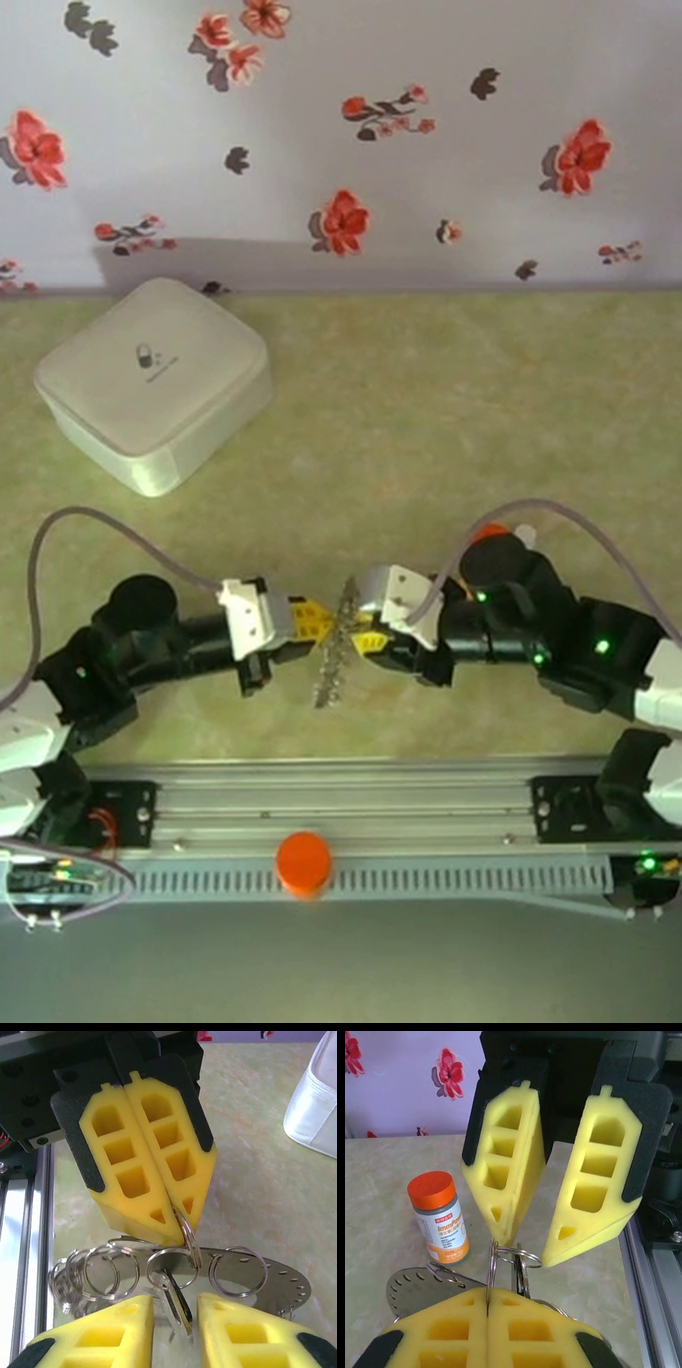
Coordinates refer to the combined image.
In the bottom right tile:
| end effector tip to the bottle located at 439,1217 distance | 21.1 centimeters |
